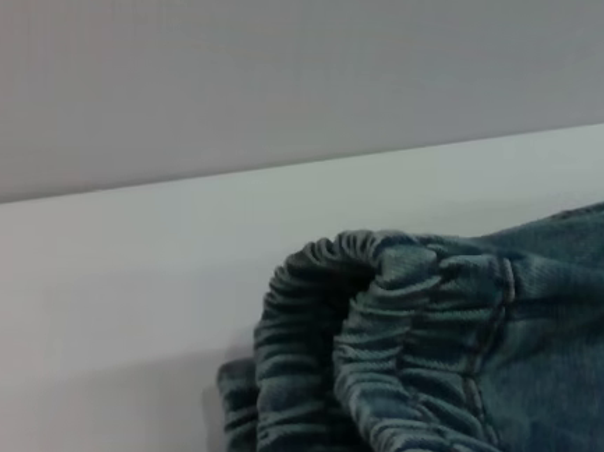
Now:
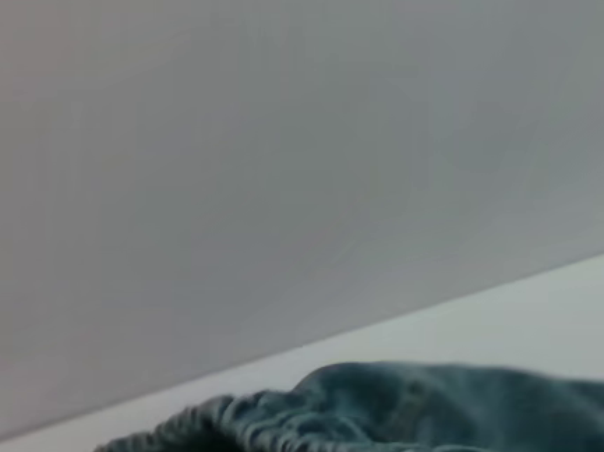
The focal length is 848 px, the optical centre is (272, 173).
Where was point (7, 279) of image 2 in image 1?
[236, 0]
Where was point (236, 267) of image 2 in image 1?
[467, 28]
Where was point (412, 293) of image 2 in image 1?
out of view
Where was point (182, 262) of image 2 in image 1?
[412, 13]
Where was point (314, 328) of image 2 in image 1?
[537, 118]
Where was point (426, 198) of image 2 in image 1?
out of view
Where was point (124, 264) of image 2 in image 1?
[353, 4]
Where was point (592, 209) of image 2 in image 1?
out of view
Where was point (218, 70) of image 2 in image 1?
out of view
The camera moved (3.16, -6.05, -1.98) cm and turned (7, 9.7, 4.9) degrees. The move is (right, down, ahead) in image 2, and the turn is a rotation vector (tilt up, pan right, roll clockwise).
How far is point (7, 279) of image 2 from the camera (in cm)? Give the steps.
In image 1: (236, 0)
Lens distortion: small
Without the rotation = (236, 0) rotated by (-7, -9.7, -4.9) degrees = (81, 113)
Disparity in y = 113 - 279 = -166 px
Pixels from centre = 113 - 173 = -60 px
Depth = (focal length · move down - pixels from centre · move ahead) / disparity = (848 · (-6.05) - (-60) · (-1.98)) / (-166) = (-5130.4 - 118.8) / (-166) = -5249.2 / (-166) = 31.6 cm
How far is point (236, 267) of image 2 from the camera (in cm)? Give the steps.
In image 1: (467, 28)
Lens distortion: small
Without the rotation = (467, 28) rotated by (-7, -9.7, -4.9) degrees = (310, 126)
Disparity in y = 126 - 267 = -141 px
Pixels from centre = 126 - 173 = -47 px
Depth = (focal length · move down - pixels from centre · move ahead) / disparity = (848 · (-6.05) - (-47) · (-1.98)) / (-141) = (-5130.4 - 93.06) / (-141) = -5223.46 / (-141) = 37.0 cm
